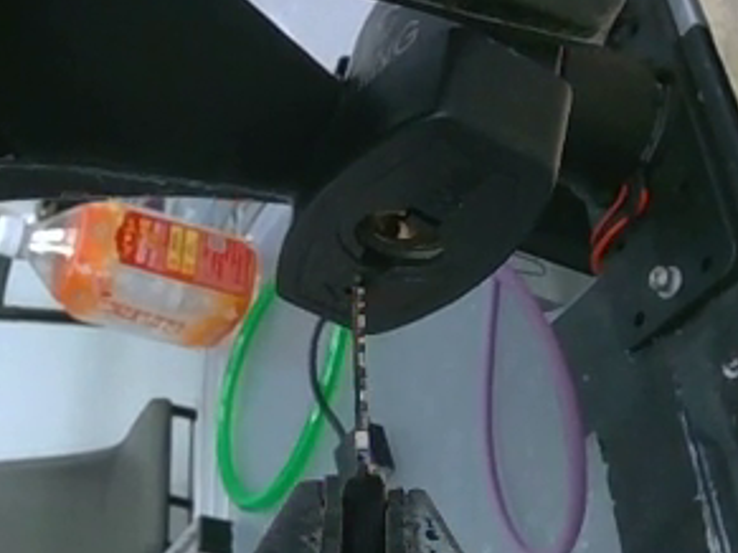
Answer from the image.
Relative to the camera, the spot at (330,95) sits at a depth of 0.2 m.
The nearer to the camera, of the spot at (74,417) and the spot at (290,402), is the spot at (290,402).
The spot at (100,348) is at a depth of 3.1 m.
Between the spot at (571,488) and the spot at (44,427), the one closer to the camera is the spot at (571,488).
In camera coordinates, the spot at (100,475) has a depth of 2.7 m.
